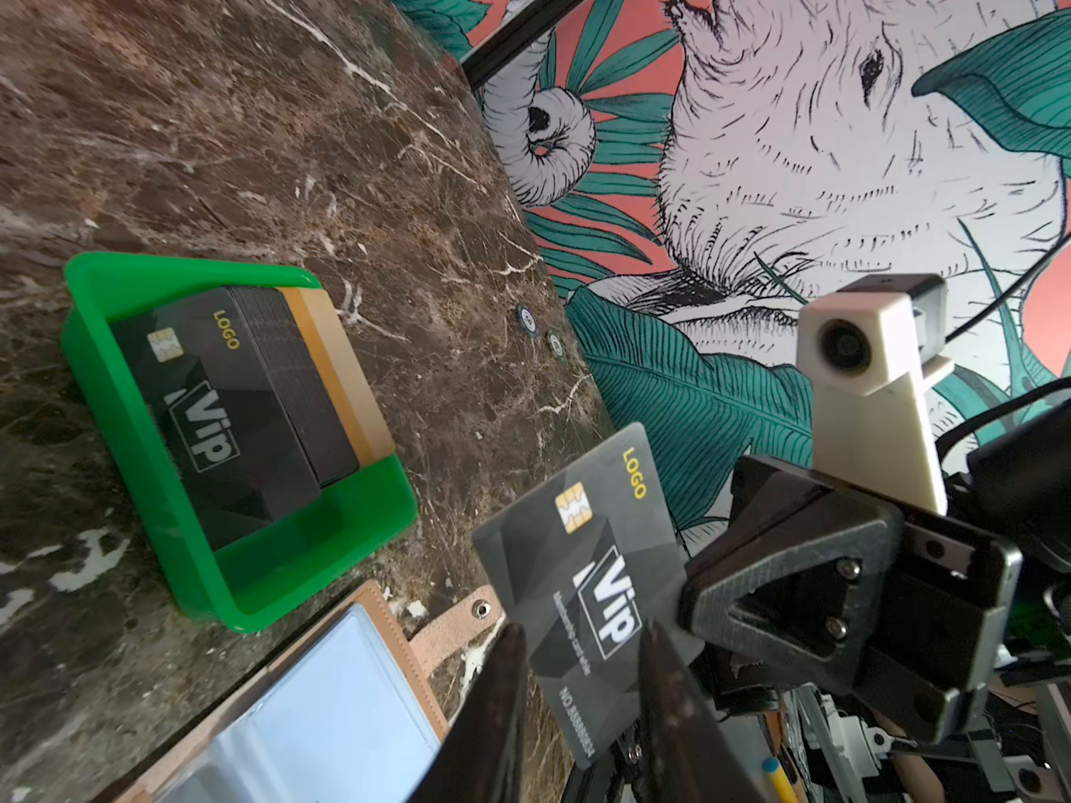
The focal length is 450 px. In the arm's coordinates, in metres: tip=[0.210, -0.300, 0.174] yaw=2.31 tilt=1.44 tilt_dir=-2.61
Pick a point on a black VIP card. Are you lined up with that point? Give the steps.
Black VIP card: pixel (575, 549)
Spot straight below the gripper: (163, 763)
Offset right in the image ≈ 0.009 m
Offset up in the image ≈ 0.027 m
Image right, in the arm's axes = (cos(yaw), sin(yaw)) = (cos(2.31), sin(2.31)) = (-0.674, 0.739)
Image up, in the arm's axes = (-sin(yaw), cos(yaw)) = (-0.739, -0.674)
Move = offset right × image right + offset up × image up = 0.009 × (-0.674, 0.739) + 0.027 × (-0.739, -0.674) = (-0.026, -0.012) m
Target = tip + move = (0.210, -0.300) + (-0.026, -0.012) = (0.184, -0.312) m
Length of the move = √((-0.026)² + (-0.012)²) = 0.029 m
Lined up (within 0.02 m)? 0.029 ≥ 0.02, so no
